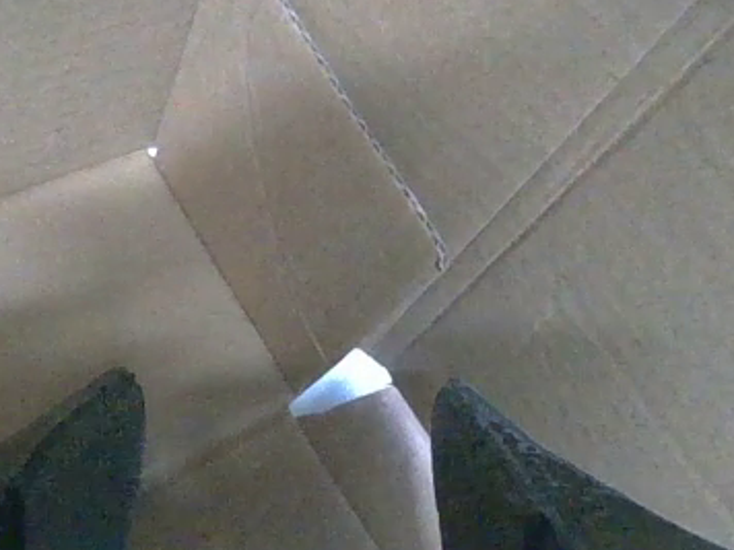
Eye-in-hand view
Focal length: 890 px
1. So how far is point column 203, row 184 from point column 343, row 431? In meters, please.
0.051
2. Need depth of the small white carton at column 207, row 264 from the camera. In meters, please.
no small white carton in view
